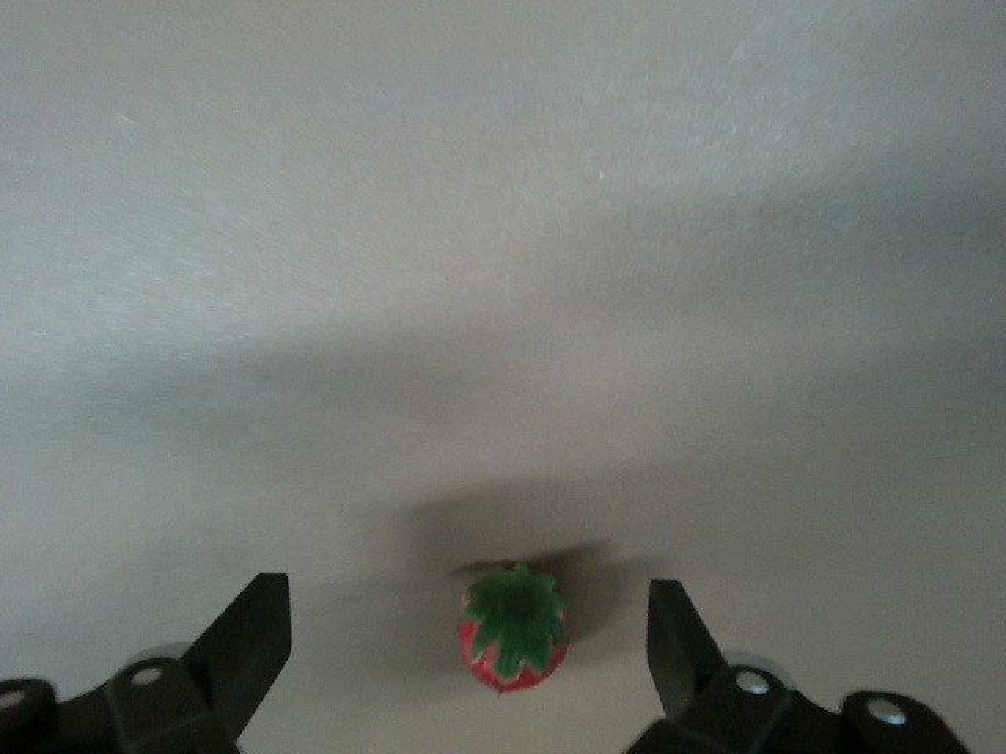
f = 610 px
From the image, the width of the strawberry is estimated at 0.029 m.
The strawberry is at a depth of 0.158 m.
